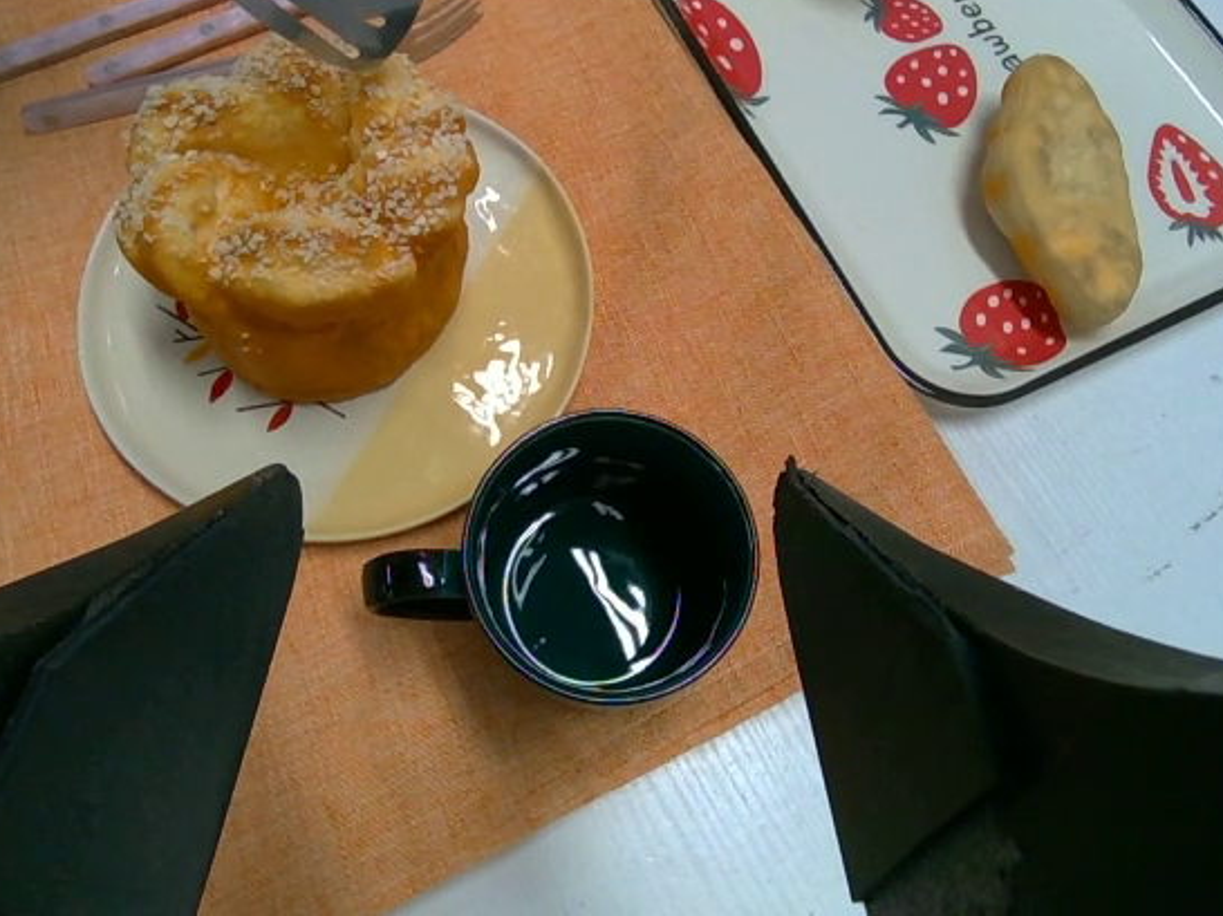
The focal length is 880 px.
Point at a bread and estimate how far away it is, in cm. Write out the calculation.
Position in the image: (1053, 171)
Opposite edges: (1029, 56), (1084, 329)
Size in pixels = √((1084 − 1029)² + (329 − 56)²) = 278 px
True size ≈ 13.0 cm
Depth = focal length × true size / size in pixels = 880 × 13.0 / 278 = 41.2 cm
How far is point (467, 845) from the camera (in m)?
0.295
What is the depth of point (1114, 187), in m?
0.378
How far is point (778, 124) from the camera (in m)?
0.424
